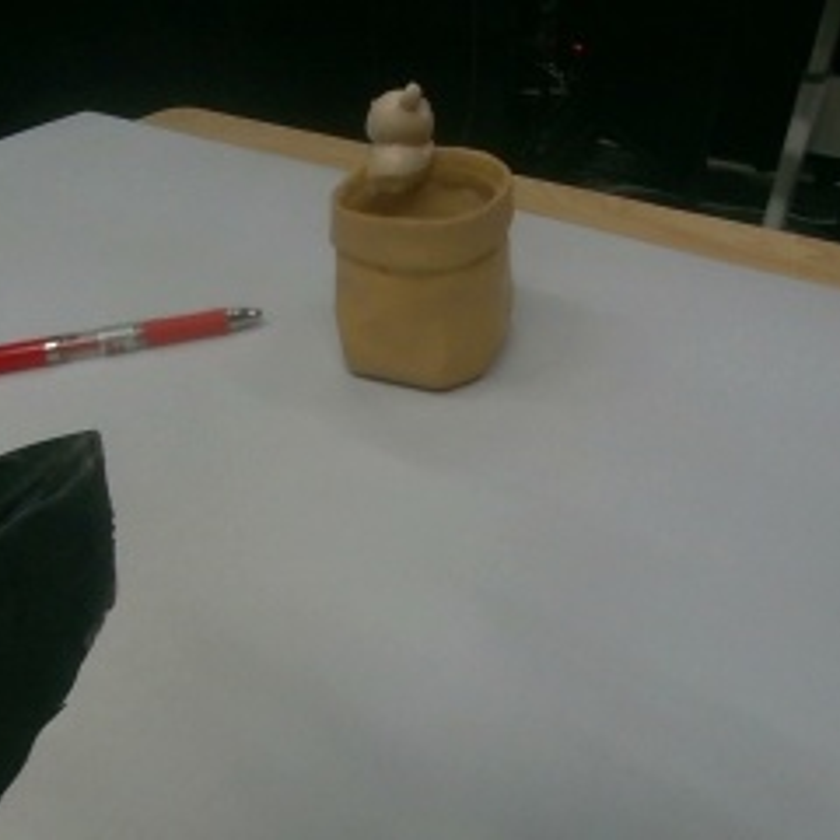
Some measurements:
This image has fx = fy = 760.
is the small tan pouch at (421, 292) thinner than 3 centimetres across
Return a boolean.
False
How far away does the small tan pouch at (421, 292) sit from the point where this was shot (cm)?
28.4 centimetres
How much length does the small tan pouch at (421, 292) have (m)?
0.119 metres
